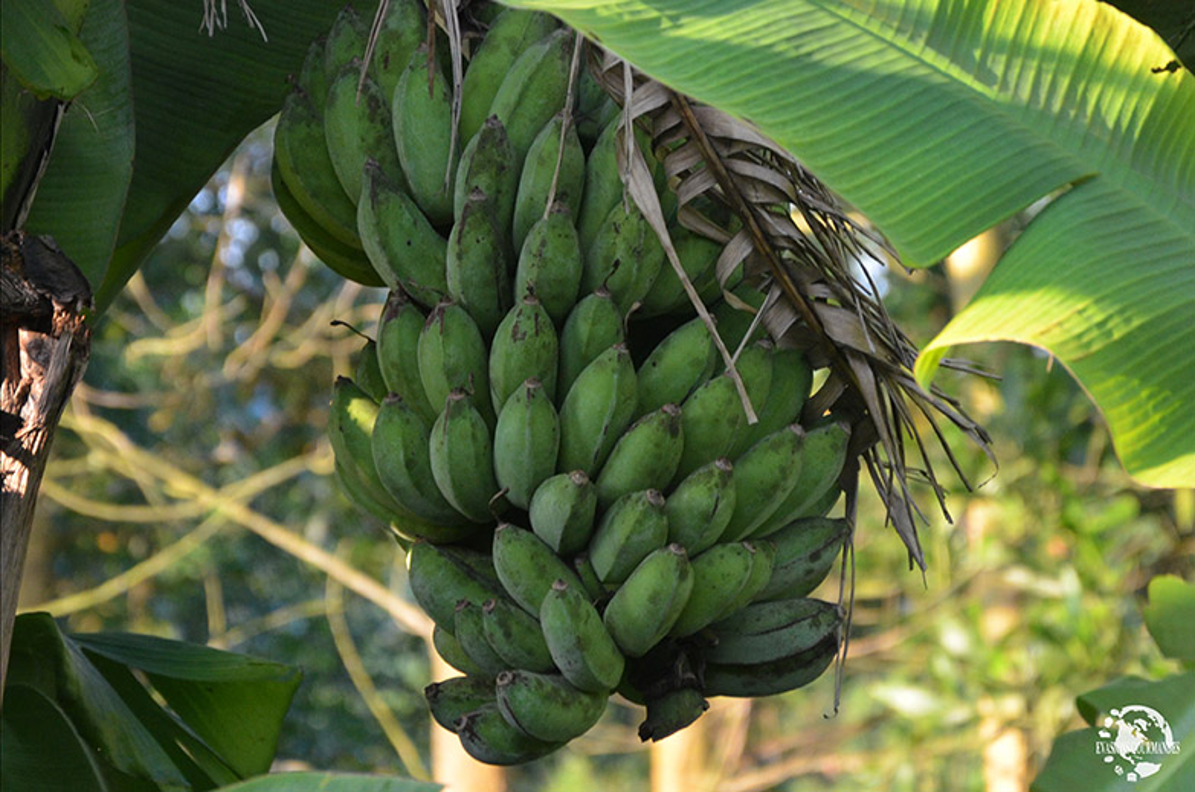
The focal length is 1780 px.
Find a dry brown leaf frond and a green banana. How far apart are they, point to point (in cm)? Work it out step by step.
Dry brown leaf frond: pixel (800, 281), depth ≈ 116.8 cm
Green banana: pixel (425, 135), depth ≈ 119.6 cm
Difference across the image ≈ 26.9 cm
Depth difference = 119.6 - 116.8 = 2.8 cm
Total distance = √(difference across the image² + depth difference²) = √(26.9² + 2.8²) = 27.0 cm
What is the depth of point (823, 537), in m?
1.193
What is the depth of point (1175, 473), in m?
1.058
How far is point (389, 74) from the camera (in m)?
1.234
